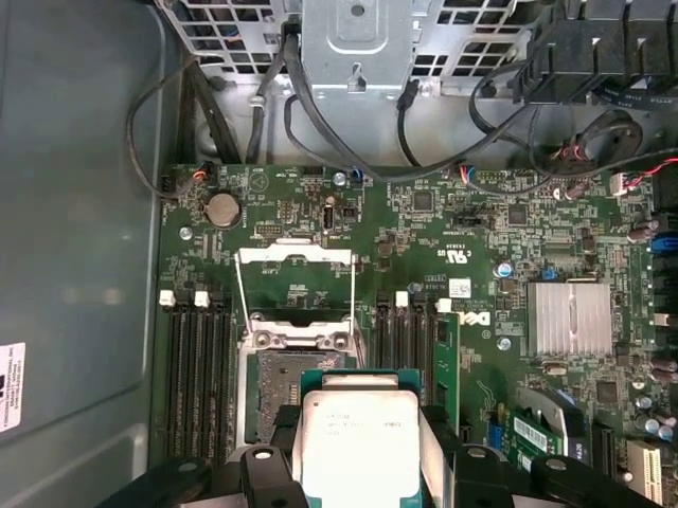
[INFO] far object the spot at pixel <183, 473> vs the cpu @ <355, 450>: The cpu @ <355, 450>
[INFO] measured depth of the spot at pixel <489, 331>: 252mm
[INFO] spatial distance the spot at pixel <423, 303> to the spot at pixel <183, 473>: 172mm
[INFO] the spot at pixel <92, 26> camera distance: 191mm
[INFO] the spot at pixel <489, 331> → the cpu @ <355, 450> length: 133mm
